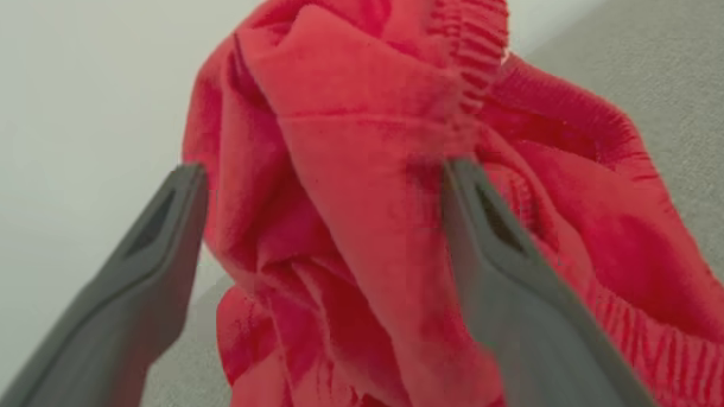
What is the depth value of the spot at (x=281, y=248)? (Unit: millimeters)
Close to 134 mm.

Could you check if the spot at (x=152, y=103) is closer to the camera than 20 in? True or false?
true

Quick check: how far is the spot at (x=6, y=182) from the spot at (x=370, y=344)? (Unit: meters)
Roughly 0.288 m in a straight line.

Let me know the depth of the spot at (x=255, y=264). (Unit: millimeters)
I'd estimate 138 mm.

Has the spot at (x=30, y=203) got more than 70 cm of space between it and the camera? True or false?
false

